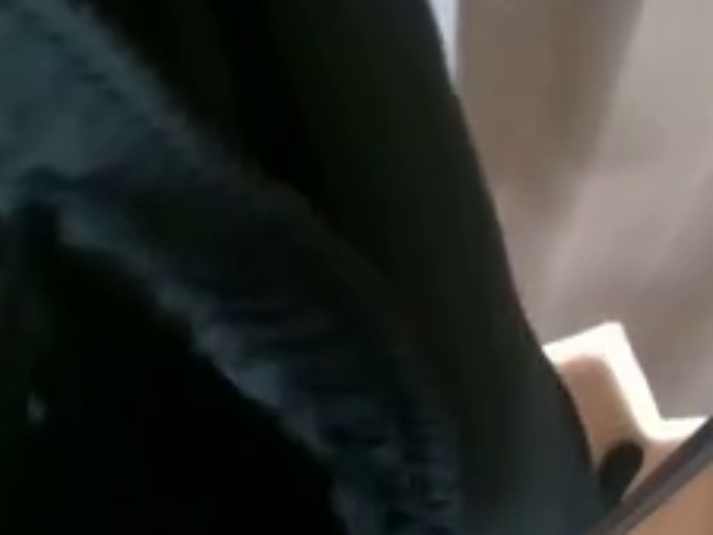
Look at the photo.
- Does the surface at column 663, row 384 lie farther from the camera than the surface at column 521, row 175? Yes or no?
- yes
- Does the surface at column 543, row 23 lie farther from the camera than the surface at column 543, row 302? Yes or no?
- no
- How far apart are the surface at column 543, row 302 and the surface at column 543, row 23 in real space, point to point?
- 0.413 metres
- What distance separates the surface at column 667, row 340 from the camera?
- 1.158 metres
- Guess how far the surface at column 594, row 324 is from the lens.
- 1.250 metres
